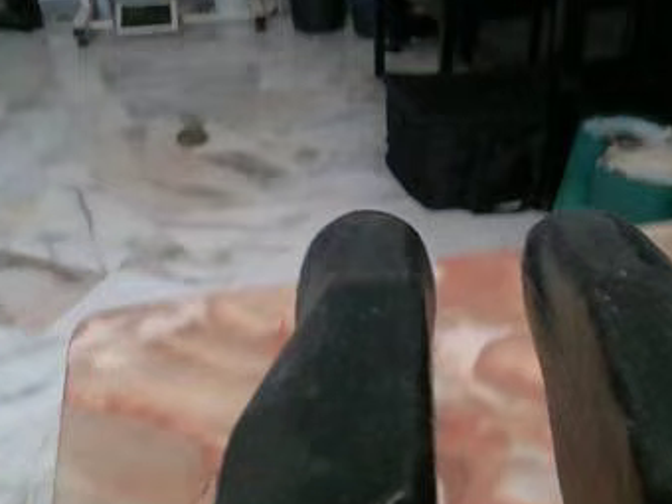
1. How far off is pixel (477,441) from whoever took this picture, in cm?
33.6cm
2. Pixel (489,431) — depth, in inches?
13.5in
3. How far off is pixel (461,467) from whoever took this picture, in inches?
12.8in
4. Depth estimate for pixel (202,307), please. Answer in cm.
43.3cm
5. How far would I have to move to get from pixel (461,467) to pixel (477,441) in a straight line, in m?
0.017m
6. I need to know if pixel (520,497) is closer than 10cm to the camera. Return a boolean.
false
